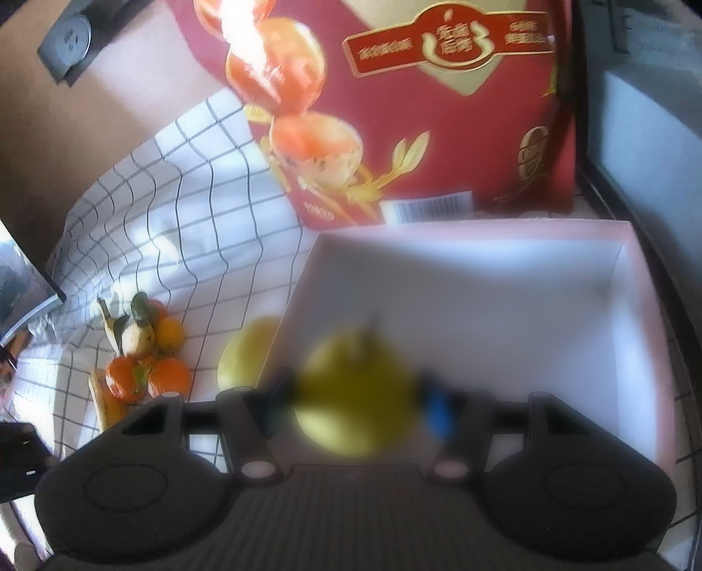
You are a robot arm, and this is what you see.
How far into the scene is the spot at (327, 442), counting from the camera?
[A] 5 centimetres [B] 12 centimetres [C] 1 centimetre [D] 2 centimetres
[B]
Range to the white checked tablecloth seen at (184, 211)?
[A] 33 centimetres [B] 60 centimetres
[A]
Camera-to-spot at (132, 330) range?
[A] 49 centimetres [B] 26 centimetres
[B]
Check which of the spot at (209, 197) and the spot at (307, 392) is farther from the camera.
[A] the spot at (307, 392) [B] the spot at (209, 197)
[B]
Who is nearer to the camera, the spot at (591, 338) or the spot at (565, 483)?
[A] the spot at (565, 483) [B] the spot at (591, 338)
[A]
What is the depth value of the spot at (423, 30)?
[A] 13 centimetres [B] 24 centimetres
[A]
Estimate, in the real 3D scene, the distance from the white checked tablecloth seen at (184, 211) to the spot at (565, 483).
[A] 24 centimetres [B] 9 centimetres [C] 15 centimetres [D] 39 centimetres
[D]
